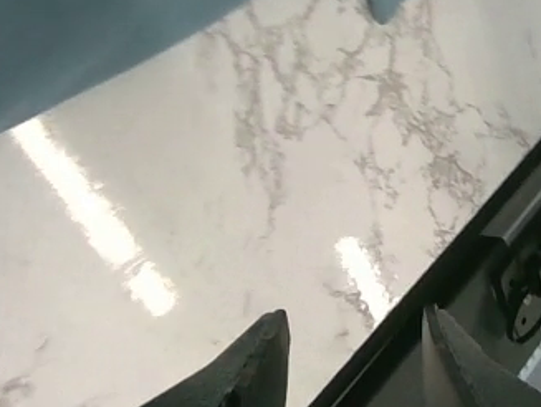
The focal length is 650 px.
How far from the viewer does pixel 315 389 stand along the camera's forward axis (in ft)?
1.17

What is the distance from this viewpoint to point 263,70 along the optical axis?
1.002 ft

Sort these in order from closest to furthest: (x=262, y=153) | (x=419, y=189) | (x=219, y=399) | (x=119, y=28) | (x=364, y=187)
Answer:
(x=219, y=399), (x=119, y=28), (x=262, y=153), (x=364, y=187), (x=419, y=189)

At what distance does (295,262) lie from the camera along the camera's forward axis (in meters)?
0.33

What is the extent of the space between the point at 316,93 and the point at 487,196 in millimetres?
168

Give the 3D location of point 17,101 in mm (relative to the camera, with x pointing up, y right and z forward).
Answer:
(36, -89, 245)

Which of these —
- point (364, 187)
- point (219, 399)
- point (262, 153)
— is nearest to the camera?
point (219, 399)

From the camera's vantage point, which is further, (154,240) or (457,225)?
(457,225)

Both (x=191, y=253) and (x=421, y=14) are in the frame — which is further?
(x=421, y=14)

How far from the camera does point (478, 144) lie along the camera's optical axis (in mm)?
414

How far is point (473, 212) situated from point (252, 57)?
0.20m

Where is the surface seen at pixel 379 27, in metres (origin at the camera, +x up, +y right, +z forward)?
(0.093, 0.058, 0.345)

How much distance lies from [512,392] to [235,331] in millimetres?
239

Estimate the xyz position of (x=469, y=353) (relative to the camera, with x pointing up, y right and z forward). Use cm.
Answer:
(-2.6, 3.4, 10.7)

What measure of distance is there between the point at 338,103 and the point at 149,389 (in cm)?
16.6

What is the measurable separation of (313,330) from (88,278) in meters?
0.13

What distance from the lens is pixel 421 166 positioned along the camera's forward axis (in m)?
0.38

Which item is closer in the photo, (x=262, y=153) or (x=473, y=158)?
(x=262, y=153)

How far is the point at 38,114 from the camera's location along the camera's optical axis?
250 millimetres

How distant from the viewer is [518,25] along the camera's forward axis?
0.42m

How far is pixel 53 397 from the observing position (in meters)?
0.27

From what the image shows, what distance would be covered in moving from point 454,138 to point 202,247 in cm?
18.4

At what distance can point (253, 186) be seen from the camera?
31.2cm
